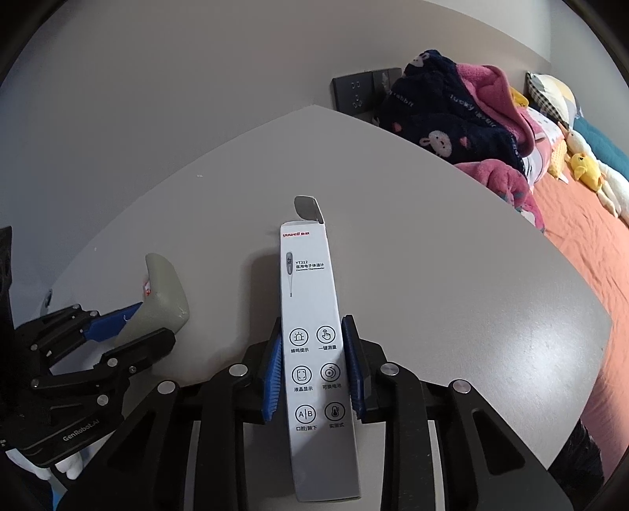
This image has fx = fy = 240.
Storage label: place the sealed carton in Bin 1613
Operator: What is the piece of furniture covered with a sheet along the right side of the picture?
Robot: It is a bed.
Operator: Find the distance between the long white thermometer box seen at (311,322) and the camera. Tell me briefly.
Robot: 0.105 m.
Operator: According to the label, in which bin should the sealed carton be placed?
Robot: The sealed carton should be placed in Bin 1613.
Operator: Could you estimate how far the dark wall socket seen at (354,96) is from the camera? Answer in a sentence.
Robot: I'd estimate 0.357 m.
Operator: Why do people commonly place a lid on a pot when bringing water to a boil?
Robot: A lid retains heat and steam, so the water boils more quickly.
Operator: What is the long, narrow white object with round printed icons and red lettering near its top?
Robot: It is a cardboard box for an electronic thermometer.
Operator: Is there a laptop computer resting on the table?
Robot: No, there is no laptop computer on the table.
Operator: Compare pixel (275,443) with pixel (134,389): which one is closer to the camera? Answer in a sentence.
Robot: That's pixel (275,443).
